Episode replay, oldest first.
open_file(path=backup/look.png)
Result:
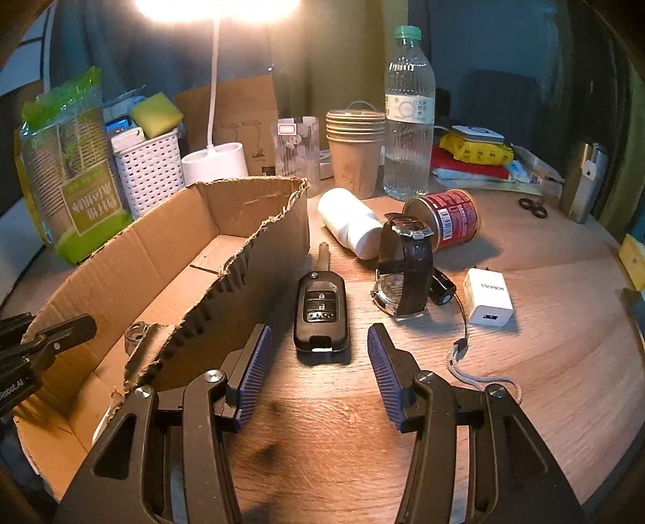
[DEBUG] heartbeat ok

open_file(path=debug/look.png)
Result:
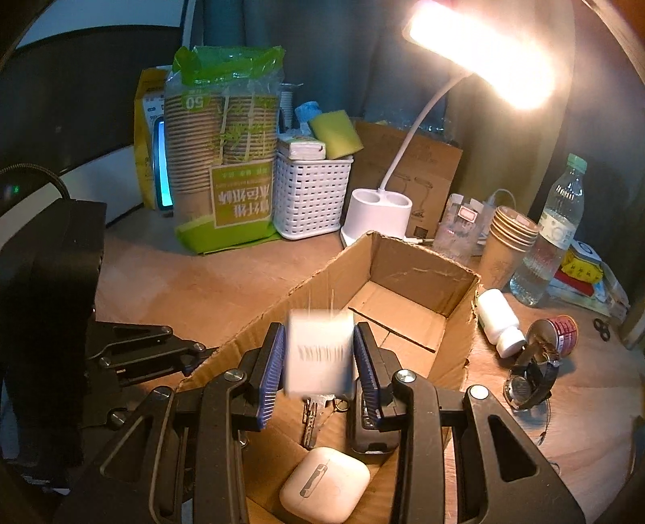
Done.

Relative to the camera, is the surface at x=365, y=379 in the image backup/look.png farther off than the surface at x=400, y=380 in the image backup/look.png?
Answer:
yes
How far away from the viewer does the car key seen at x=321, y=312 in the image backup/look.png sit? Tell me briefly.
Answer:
About 16.0 centimeters from the camera.
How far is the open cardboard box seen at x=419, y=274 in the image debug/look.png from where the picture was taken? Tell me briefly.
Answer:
About 25.0 centimeters.
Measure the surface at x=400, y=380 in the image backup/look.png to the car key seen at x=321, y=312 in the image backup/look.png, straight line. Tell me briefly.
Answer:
Around 8.7 centimeters.
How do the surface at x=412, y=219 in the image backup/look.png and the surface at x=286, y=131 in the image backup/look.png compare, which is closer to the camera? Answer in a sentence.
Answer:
The nearer one is the surface at x=412, y=219 in the image backup/look.png.
